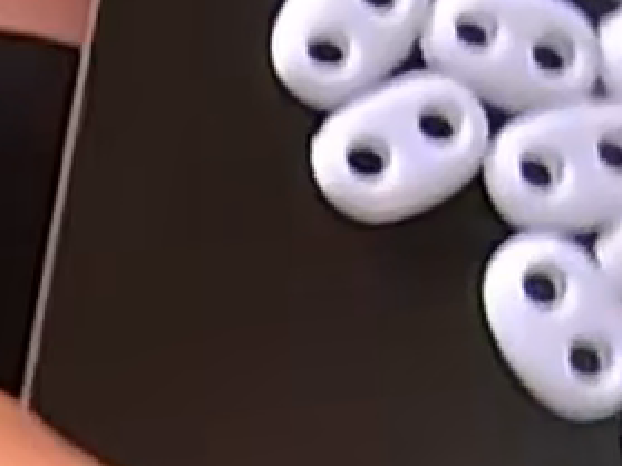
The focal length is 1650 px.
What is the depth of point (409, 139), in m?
0.204
